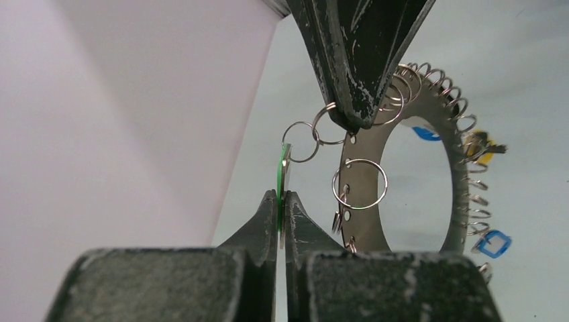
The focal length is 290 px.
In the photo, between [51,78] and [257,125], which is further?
[257,125]

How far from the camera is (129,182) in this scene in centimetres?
63.2

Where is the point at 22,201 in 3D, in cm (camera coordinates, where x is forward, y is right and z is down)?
(51.8, -47.9, 7.3)

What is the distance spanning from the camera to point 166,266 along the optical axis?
0.034 metres

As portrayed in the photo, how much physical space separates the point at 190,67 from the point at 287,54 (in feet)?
0.862

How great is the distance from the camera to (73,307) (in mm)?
31

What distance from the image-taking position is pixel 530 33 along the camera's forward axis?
36.7cm

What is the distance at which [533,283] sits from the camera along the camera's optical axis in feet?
0.939

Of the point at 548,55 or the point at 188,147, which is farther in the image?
the point at 188,147

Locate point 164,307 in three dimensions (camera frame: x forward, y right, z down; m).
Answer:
(0.031, -0.013, 0.016)

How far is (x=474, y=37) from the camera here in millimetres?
420

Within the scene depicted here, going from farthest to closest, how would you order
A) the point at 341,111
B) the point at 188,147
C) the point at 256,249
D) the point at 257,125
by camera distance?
the point at 257,125, the point at 188,147, the point at 341,111, the point at 256,249

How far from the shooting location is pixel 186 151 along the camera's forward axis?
2.349 feet

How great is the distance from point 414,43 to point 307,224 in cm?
50.2

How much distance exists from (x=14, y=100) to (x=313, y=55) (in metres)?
0.639

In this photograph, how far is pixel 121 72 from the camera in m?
0.625

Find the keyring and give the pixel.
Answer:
(363,176)

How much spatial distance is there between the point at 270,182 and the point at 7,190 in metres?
0.481

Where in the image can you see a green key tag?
(280, 176)
